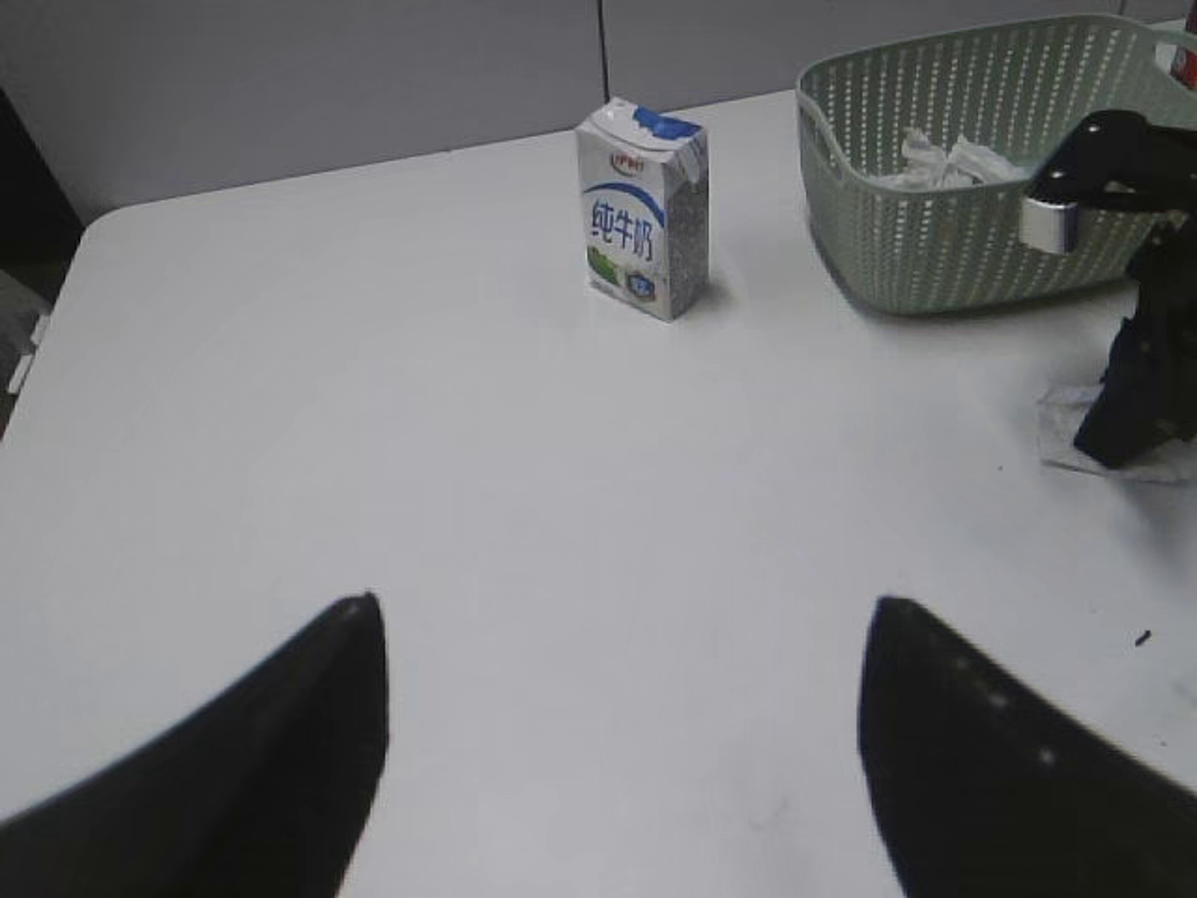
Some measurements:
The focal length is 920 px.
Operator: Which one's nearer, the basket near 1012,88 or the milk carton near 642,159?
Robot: The milk carton is closest.
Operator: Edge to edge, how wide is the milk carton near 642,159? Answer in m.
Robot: About 0.069 metres, judging by the image.
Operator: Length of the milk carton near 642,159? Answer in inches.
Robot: I'd put the milk carton near 642,159 at 4.5 inches.
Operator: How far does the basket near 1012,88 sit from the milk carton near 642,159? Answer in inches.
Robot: That's roughly 11.1 inches.
